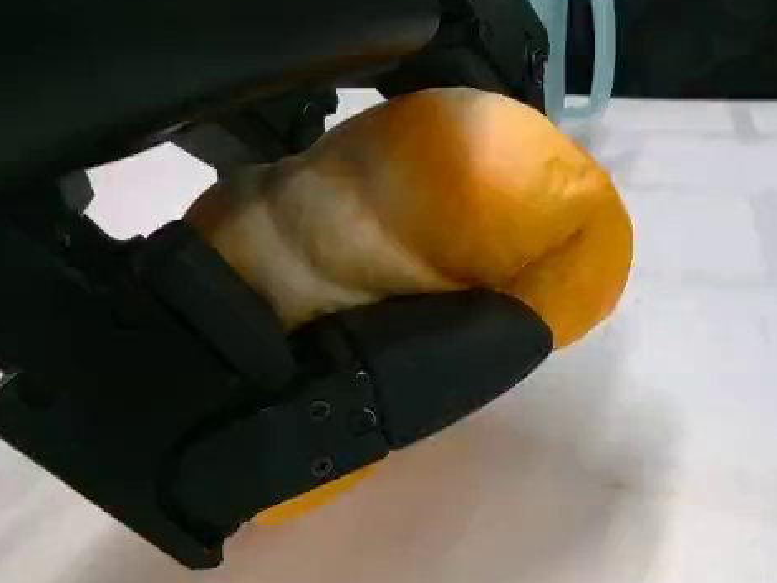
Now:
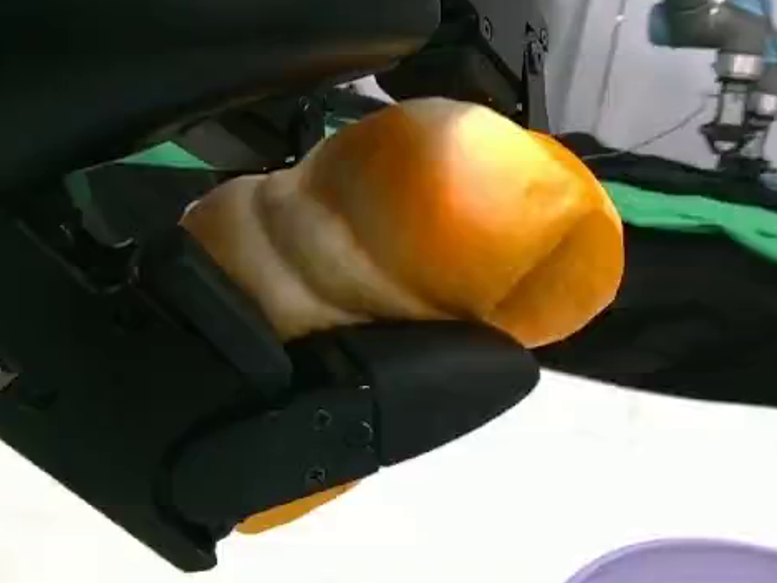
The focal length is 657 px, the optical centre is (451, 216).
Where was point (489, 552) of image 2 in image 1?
out of view
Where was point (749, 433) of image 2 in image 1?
out of view
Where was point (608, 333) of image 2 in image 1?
out of view
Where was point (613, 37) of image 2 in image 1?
out of view
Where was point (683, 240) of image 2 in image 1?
out of view
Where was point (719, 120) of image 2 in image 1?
out of view
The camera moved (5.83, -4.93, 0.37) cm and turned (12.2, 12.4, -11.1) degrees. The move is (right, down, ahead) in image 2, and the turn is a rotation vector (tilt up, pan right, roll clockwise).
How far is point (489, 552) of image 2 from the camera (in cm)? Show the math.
Match in image 1: out of view, so can't triangulate
Depth by eye ≈ 26.2 cm
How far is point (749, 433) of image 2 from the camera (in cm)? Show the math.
Match in image 1: out of view, so can't triangulate
Depth by eye ≈ 42.0 cm
